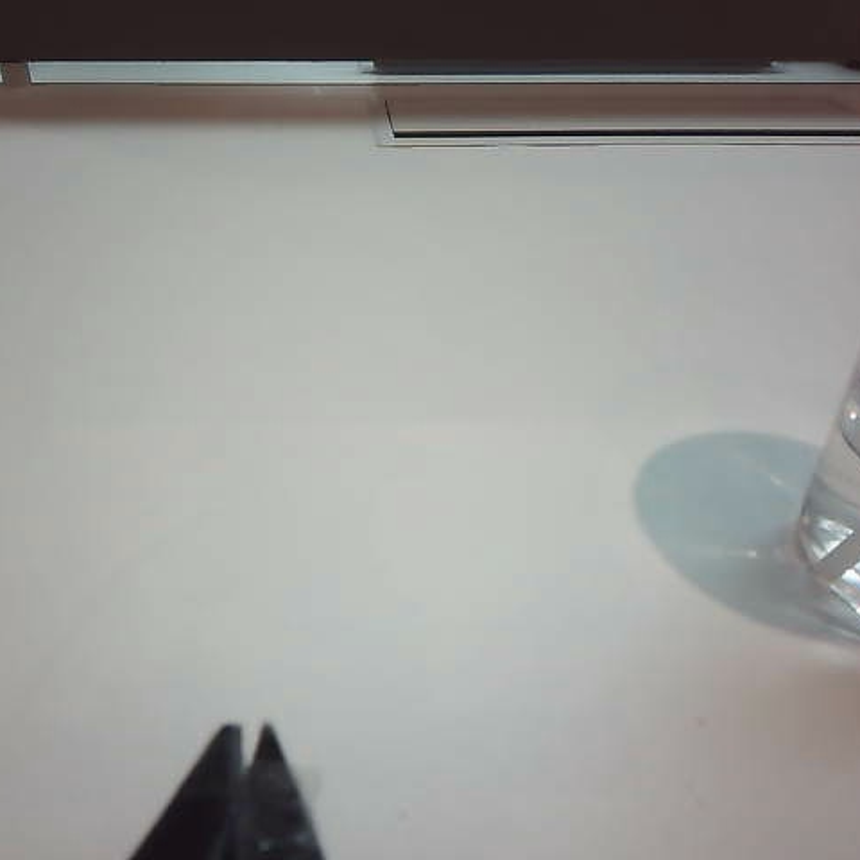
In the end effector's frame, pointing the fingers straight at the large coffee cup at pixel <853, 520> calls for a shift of 17.0 centimeters right and 6.6 centimeters down.
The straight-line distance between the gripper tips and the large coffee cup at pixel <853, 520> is 23.2 centimeters.
